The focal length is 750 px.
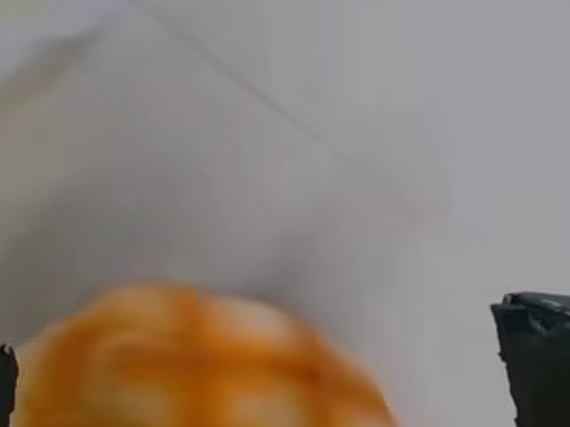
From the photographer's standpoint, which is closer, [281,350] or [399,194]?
[281,350]

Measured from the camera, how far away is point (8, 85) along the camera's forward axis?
16.1 cm

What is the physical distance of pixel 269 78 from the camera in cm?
19.9

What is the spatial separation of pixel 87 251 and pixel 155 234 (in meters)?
0.016

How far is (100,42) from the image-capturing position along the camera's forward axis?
17.8 cm

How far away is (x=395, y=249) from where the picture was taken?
0.191 metres

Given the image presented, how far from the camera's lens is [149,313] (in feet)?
0.369

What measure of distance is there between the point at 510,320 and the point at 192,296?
0.158 ft

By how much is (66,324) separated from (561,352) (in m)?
0.068

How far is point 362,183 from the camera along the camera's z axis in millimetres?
197

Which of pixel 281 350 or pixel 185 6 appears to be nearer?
pixel 281 350

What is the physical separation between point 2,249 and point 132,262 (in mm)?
27

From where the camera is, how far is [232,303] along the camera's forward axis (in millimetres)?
125

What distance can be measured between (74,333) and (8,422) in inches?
0.62

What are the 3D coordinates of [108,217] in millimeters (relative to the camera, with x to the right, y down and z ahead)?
(-39, 1, 159)

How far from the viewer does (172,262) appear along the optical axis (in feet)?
0.529

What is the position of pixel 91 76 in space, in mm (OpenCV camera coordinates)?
(-46, -32, 173)

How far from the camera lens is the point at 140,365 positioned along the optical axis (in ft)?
0.332

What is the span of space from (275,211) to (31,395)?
0.301ft

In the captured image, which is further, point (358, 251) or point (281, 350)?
point (358, 251)

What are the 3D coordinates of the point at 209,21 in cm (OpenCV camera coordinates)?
(-2.0, -5.0, 19.8)
